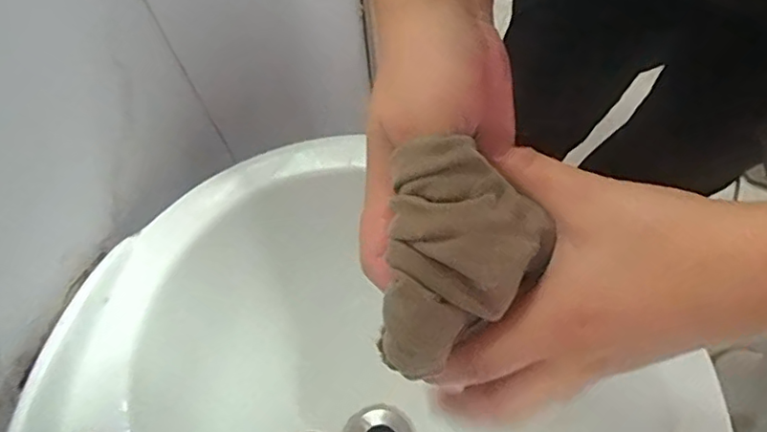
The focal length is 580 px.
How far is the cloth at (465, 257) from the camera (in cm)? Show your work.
Edges: (428, 136), (428, 377)
Actual size ≈ 10.1 cm
Size in the image = 377 - 136 = 241 px
Depth = focal length · actual size / size in the image = 580 · 10.1 / 241 = 24.3 cm
